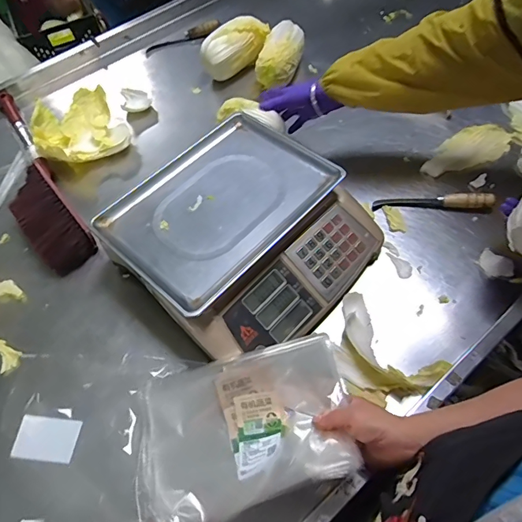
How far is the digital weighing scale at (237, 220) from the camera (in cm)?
68.4
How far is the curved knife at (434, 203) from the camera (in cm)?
75.3
